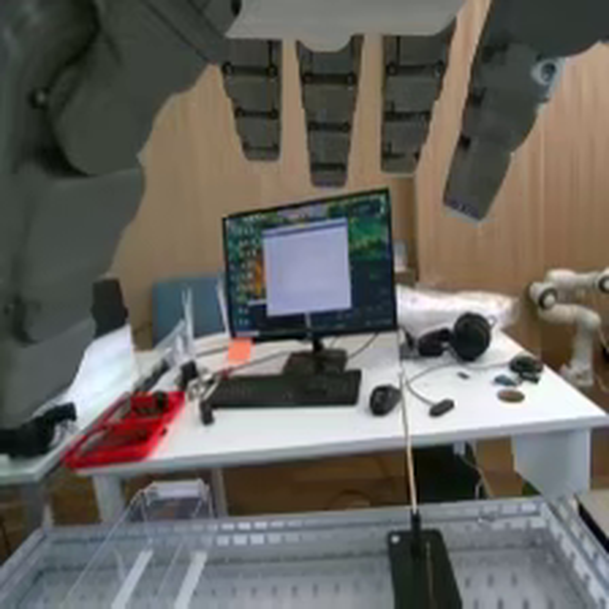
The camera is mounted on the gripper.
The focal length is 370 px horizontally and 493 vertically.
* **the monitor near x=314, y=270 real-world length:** 54.7 cm
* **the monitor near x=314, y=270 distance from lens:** 117.7 cm
